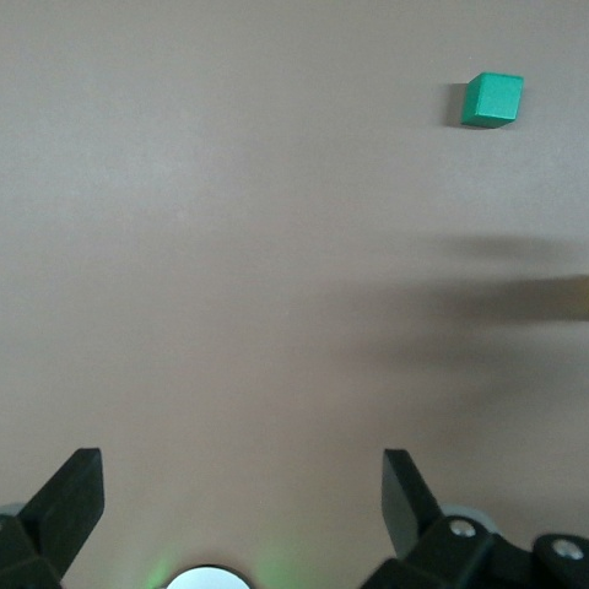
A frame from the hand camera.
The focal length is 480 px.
Looking at the picture, what's the actual width of the green cube in meters? A rough figure will do. Digits only.
0.06
what depth is the green cube at
Answer in meters. A rough figure will do. Digits only.
0.55
